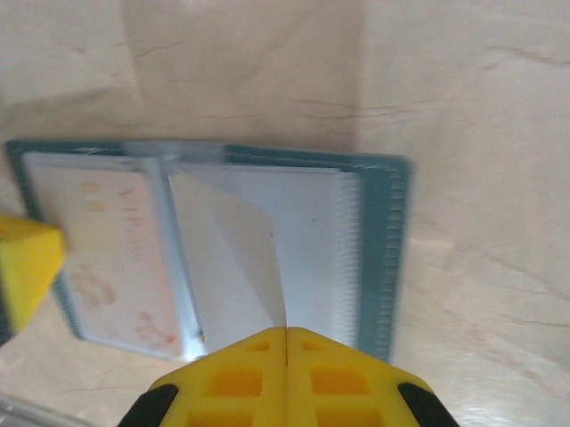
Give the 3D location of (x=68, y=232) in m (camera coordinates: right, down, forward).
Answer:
(-0.090, 0.008, 0.147)

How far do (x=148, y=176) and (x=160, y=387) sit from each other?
81 millimetres

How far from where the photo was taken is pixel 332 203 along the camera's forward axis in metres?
0.114

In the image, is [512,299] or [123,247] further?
[123,247]

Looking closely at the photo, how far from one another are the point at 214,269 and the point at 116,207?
45 mm

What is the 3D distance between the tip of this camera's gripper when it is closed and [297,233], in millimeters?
41

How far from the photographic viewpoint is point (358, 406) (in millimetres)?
57

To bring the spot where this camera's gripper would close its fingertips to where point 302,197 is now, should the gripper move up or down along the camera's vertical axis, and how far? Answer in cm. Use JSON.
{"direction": "up", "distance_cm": 4.1}

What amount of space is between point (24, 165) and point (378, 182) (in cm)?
14.1

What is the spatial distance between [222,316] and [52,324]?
0.369 feet

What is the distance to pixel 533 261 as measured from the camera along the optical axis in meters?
0.108

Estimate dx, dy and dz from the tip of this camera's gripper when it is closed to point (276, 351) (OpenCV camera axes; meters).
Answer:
(-0.002, -0.006, -0.018)

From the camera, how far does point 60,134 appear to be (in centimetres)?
13.5

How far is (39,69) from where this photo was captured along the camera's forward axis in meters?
0.126

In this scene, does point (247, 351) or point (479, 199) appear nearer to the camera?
point (247, 351)

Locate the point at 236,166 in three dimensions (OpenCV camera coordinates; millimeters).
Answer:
(-15, -16, 118)

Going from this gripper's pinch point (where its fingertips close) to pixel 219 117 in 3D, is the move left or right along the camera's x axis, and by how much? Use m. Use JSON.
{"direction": "left", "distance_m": 0.022}

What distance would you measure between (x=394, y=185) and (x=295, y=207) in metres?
0.032

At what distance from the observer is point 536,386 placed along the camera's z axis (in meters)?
0.127

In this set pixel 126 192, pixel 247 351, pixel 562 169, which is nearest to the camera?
pixel 247 351

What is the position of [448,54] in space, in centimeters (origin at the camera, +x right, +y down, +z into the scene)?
(4.4, -4.2, 9.2)

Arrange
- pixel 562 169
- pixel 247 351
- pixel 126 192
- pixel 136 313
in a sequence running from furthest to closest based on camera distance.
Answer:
pixel 136 313
pixel 126 192
pixel 562 169
pixel 247 351

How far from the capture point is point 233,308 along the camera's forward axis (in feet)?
0.454

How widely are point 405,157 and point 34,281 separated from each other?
0.134 m

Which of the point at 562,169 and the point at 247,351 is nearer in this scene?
the point at 247,351

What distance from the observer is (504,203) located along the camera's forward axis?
10.3 cm

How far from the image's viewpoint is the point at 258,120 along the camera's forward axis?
113 mm
